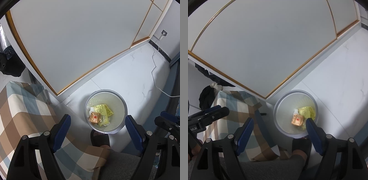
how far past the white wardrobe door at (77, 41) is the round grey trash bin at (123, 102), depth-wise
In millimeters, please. 96
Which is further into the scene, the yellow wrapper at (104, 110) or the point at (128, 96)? point at (128, 96)
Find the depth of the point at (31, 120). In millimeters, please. 172
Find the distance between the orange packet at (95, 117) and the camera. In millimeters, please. 503
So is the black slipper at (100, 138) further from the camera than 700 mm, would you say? No.
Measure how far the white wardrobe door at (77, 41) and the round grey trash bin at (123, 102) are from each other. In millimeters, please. 340
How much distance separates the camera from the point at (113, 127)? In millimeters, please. 353
